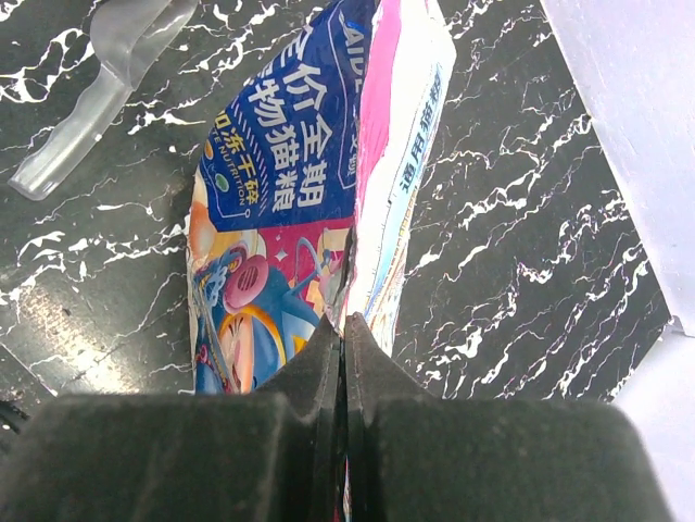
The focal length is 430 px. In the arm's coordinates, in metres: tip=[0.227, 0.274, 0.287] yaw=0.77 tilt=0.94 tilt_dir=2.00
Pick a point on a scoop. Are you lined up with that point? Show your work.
Scoop: at (131, 32)
Where the gripper would land if it went straight down: (303, 310)
Error right in the picture ~ -0.079 m
Error up in the picture ~ 0.210 m
Picture right, in the arm's axes = (cos(yaw), sin(yaw)) = (cos(0.77), sin(0.77)) = (0.718, 0.696)
Picture up, in the arm's axes = (-sin(yaw), cos(yaw)) = (-0.696, 0.718)
Move = error right * picture right + error up * picture up = -0.079 * (0.718, 0.696) + 0.210 * (-0.696, 0.718) = (-0.203, 0.096) m
Goal = tip + move = (0.227, 0.274) + (-0.203, 0.096) = (0.024, 0.370) m
Length of the move = sqrt((-0.203)**2 + 0.096**2) = 0.225 m
Lined up (within 0.02 m)? 0.225 >= 0.02, so no
